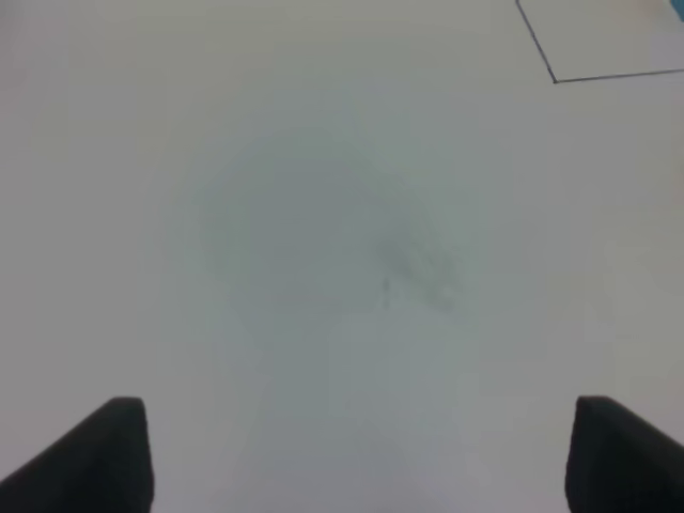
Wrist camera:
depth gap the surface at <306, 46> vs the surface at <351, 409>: 17 cm
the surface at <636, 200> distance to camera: 42 cm
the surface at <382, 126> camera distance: 46 cm
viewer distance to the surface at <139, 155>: 46 cm
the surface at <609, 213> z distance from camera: 41 cm
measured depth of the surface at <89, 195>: 44 cm
